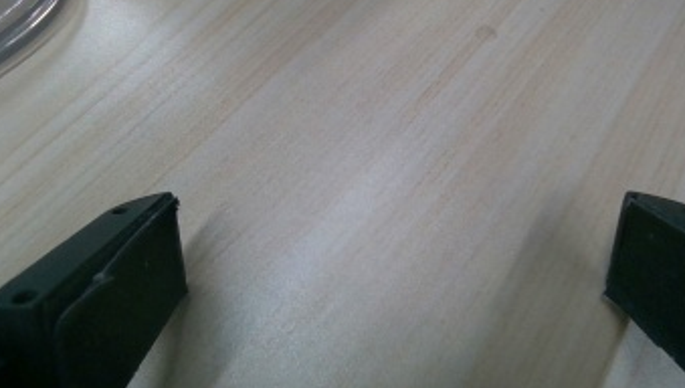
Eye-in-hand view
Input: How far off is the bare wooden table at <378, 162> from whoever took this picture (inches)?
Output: It's about 4.3 in away.
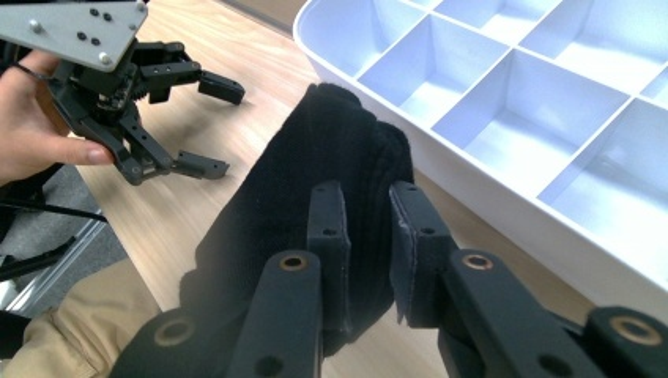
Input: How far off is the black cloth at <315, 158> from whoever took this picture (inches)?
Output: It's about 4.2 in away.
